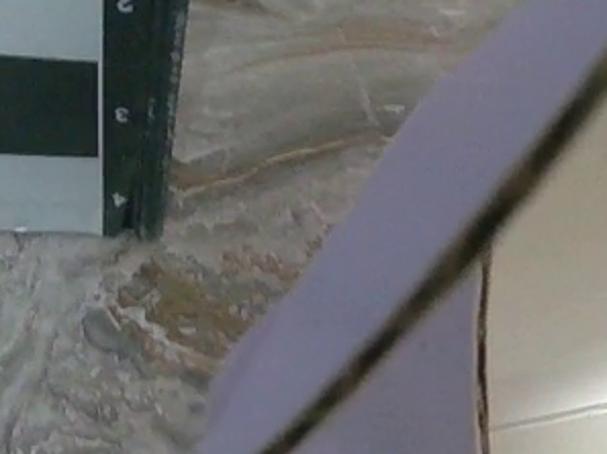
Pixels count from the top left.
Q: Estimate depth: the point at (x=229, y=189). Use cm.
A: The point at (x=229, y=189) appears at a camera distance of 29.2 centimeters.
Q: In terms of distance from the camera, does the point at (x=1, y=123) exceed the point at (x=236, y=35)?
A: No.
Q: depth check: the point at (x=54, y=33) vs the point at (x=80, y=264), which is farther
A: Between the point at (x=54, y=33) and the point at (x=80, y=264), the object deeper in the scene is the point at (x=80, y=264).
Q: What's the distance from my viewpoint to the point at (x=19, y=309), in cm?
A: The depth of the point at (x=19, y=309) is 25.4 centimeters.
